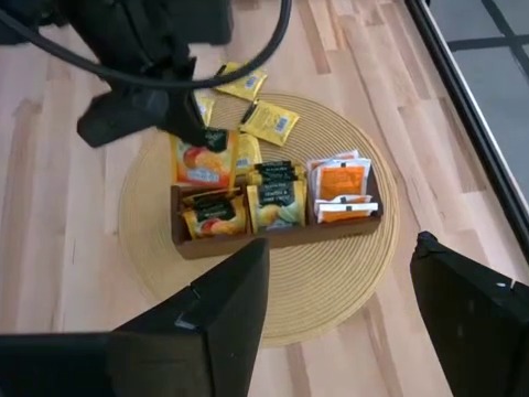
The round tan disc: still ahead of the fingertips after they advance 37 centimeters in the direction they face?
[A] No
[B] Yes
[A] No
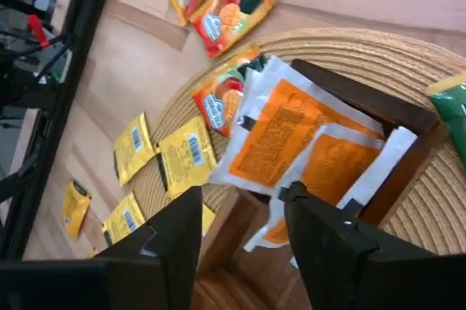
The green sachet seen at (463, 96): still ahead of the fingertips after they advance 7 centimeters in the direction they face?
[A] Yes
[B] No
[B] No
